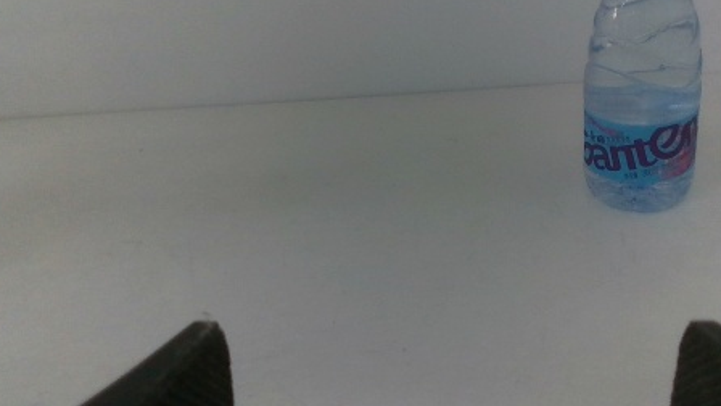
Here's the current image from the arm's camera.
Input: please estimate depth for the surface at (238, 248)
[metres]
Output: 0.460
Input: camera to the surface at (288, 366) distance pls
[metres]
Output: 0.367
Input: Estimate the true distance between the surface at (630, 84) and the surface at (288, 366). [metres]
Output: 0.237
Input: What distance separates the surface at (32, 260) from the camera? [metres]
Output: 0.479
